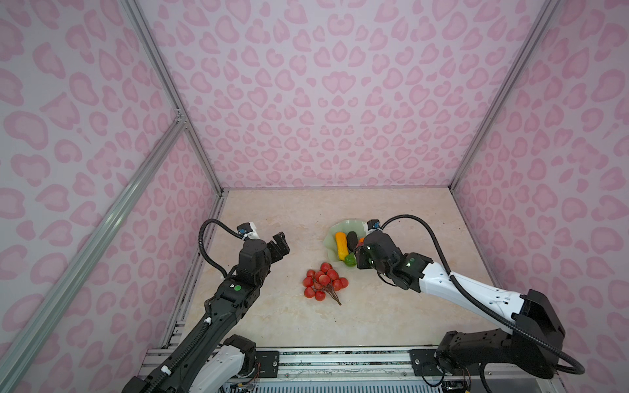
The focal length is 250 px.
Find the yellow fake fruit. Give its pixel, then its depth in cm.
(343, 249), 95.9 cm
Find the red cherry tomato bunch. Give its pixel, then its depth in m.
(316, 284), 0.878 m
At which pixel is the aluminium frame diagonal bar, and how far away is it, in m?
(178, 122), 0.914 m
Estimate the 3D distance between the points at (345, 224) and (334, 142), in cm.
36.4
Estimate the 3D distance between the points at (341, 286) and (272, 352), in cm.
30.2
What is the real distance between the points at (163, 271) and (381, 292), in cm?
78.2
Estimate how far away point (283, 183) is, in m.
1.251
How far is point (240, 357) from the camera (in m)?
0.621
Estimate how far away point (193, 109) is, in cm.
95.0
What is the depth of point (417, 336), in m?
0.809
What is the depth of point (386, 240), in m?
0.607
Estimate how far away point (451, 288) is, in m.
0.505
